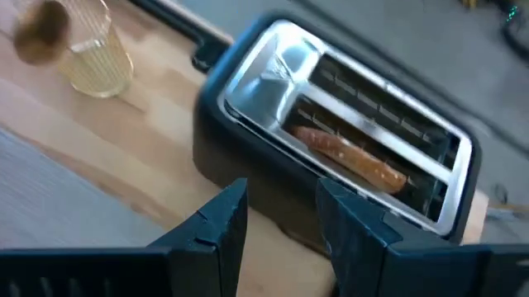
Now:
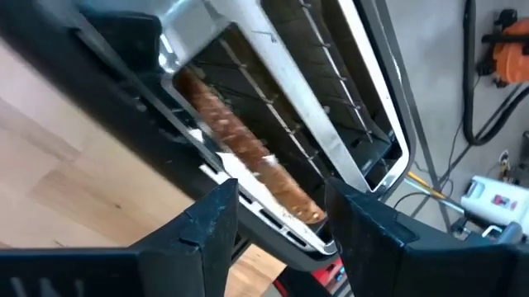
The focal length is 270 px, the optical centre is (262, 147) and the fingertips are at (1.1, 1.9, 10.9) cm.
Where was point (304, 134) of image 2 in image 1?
[372, 147]
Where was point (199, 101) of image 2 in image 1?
[299, 134]
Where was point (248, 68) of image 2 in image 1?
[316, 117]
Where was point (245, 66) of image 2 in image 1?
[314, 116]
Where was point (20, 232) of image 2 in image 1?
out of view
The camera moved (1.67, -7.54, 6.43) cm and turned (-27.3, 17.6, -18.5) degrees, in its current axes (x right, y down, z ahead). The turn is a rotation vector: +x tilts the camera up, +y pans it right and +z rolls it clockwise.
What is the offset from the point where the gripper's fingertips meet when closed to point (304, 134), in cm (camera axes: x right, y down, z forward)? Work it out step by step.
Same point in image 1: (372, 147)
Lens distortion: small
Corrected for the turn = (372, 147) rotated by (27.3, -17.6, 18.5) degrees = (305, 39)
Disparity in y = 39 − 134 = -95 px
Pixels from centre = 39 − 147 = -108 px
Depth = (focal length × move down − pixels from centre × move ahead) / disparity = (270 × (-7.54) − (-108) × 6.43) / (-95) = (-2035.8 − (-694.44)) / (-95) = -1341.36 / (-95) = 14.1 cm
Right of the camera = (x − centre x) × depth / focal length = (304 − 262) × 14.1 / 270 = 2.2 cm
Down from the camera = (y − centre y) × depth / focal length = (134 − 147) × 14.1 / 270 = -0.7 cm
From the fingertips = (right, down, depth) − fingertips = (2.2, -0.7, 14.1) − (1.1, 1.9, 10.9) = (1.1, -2.6, 3.2) cm
If I closed now, would that point be between the fingertips? no
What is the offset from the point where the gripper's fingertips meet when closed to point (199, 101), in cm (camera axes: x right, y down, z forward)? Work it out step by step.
Same point in image 1: (299, 134)
Lens distortion: small
Corrected for the turn = (299, 134) rotated by (27.3, -17.6, 18.5) degrees = (240, -7)
Disparity in y = -7 − 101 = -108 px
Pixels from centre = -7 − 147 = -154 px
Depth = (focal length × move down − pixels from centre × move ahead) / disparity = (270 × (-7.54) − (-154) × 6.43) / (-108) = (-2035.8 − (-990.22)) / (-108) = -1045.58 / (-108) = 9.7 cm
Right of the camera = (x − centre x) × depth / focal length = (199 − 262) × 9.7 / 270 = -2.3 cm
Down from the camera = (y − centre y) × depth / focal length = (101 − 147) × 9.7 / 270 = -1.7 cm
From the fingertips = (right, down, depth) − fingertips = (-2.3, -1.7, 9.7) − (1.1, 1.9, 10.9) = (-3.4, -3.6, -1.2) cm
If I closed now, would that point be between the fingertips? no
